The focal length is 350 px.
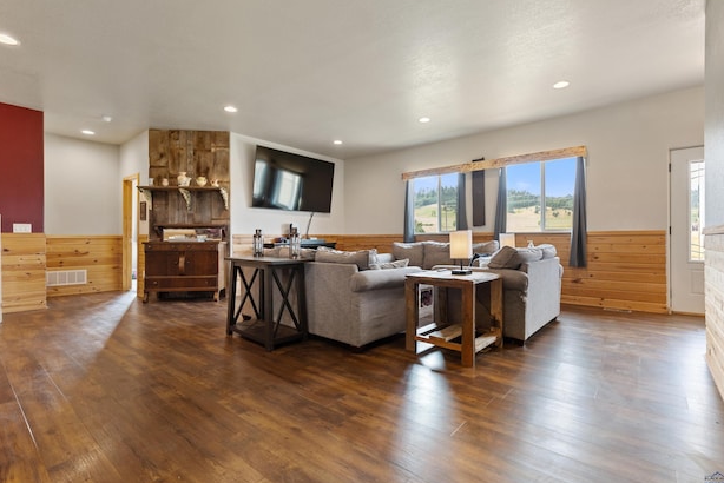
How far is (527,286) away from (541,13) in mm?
2208

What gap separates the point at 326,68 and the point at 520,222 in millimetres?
3801

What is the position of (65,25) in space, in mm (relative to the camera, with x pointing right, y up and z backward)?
(-2421, 1768, -2879)

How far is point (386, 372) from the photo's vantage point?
97.9 inches

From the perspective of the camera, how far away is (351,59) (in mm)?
3459

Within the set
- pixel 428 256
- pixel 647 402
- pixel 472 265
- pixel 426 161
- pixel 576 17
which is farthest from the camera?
pixel 426 161

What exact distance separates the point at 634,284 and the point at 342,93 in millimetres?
4519

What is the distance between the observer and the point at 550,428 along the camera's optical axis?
5.70 ft

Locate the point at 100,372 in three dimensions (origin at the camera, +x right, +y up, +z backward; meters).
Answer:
(-1.87, -0.94, -2.52)

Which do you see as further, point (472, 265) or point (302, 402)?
point (472, 265)

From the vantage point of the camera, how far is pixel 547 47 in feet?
10.5

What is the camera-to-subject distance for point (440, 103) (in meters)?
4.60

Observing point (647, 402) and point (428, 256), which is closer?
point (647, 402)

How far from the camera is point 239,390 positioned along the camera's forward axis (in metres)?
2.22

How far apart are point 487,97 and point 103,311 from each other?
570 centimetres

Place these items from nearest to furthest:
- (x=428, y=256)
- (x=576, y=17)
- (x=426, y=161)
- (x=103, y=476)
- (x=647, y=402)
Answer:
(x=103, y=476) < (x=647, y=402) < (x=576, y=17) < (x=428, y=256) < (x=426, y=161)

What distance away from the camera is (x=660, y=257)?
4.39m

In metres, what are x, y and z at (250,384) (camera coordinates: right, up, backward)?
(-0.73, -0.94, -2.31)

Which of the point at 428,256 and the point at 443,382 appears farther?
the point at 428,256

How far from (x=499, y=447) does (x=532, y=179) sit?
15.8 feet

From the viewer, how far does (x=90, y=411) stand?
1.96 metres

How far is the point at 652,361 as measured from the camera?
2.66m

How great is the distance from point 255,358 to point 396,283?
134 cm
